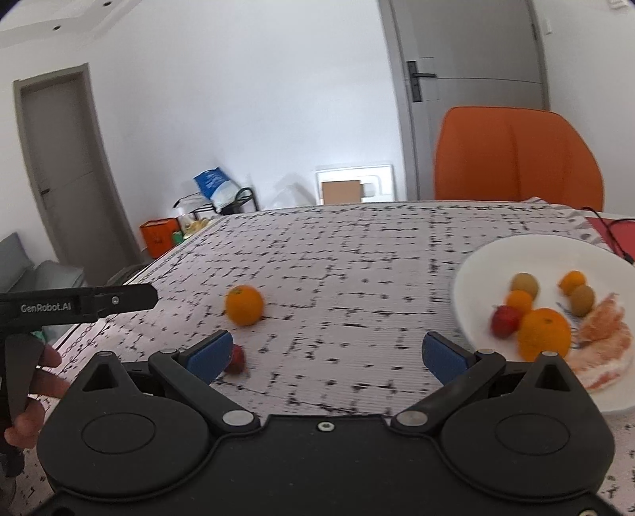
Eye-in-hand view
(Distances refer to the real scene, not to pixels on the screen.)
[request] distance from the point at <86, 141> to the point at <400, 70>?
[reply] 2464 millimeters.
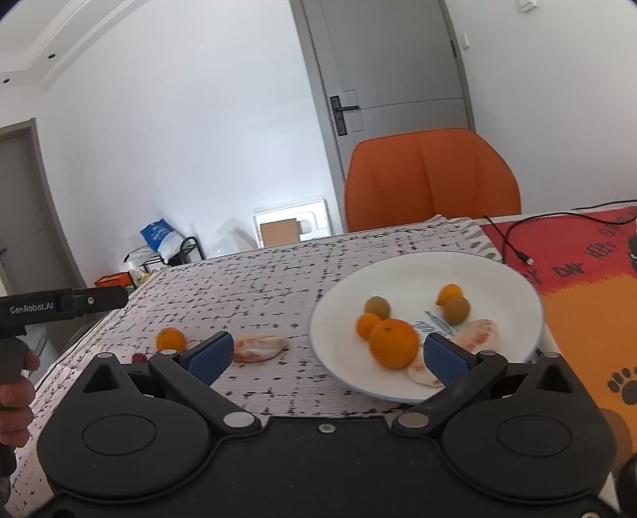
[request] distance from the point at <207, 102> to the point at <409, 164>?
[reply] 1424 millimeters.
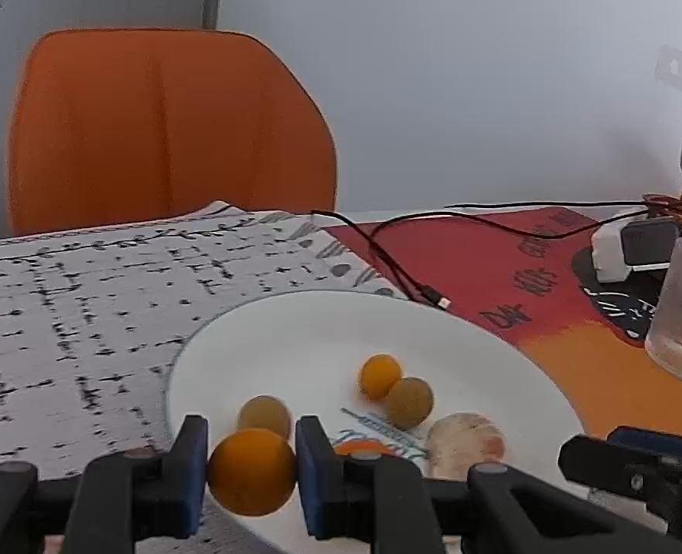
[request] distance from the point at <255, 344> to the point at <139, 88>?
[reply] 514 millimeters.
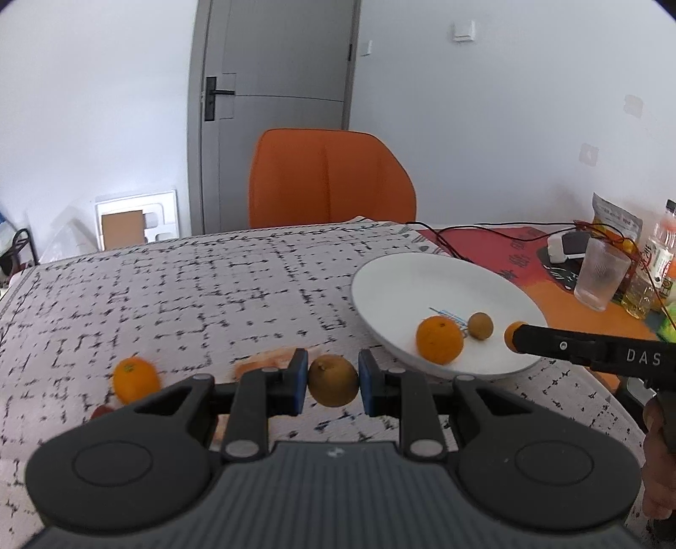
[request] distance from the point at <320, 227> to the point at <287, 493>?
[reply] 486 millimeters.
